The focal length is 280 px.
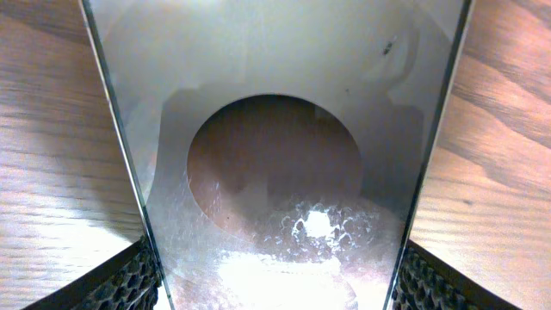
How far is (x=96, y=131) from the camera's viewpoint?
7.4 cm

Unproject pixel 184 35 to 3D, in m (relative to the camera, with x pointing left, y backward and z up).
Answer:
(0.022, -0.066, 0.028)

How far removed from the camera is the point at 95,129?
0.241 ft

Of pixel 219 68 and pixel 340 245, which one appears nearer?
pixel 219 68

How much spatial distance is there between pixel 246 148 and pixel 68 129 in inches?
1.84

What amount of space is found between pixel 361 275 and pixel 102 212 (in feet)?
0.286

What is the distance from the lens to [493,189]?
0.117 metres

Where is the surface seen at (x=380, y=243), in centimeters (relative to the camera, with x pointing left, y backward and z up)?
(-3.5, -9.3, -2.9)

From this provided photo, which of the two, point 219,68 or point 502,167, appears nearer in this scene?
point 219,68

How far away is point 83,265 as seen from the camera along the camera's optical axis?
93 millimetres

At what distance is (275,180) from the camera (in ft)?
0.270

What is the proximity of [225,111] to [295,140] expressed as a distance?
2.1 centimetres

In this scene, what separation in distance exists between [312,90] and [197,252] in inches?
2.46

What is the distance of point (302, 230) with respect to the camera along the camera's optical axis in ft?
0.294

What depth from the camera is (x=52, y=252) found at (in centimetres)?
8.9

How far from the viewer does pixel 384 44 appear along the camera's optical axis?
0.070 metres

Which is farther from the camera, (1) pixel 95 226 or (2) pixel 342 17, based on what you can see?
(1) pixel 95 226

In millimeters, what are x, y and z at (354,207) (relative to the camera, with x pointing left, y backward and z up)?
(-24, -88, -17)

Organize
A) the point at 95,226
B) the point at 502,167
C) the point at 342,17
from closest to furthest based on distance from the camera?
the point at 342,17 → the point at 95,226 → the point at 502,167

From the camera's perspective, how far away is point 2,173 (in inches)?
2.92

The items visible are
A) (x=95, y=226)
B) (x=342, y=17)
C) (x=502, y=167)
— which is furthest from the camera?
(x=502, y=167)

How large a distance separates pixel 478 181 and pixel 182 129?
0.115m

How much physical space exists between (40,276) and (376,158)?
0.115 m
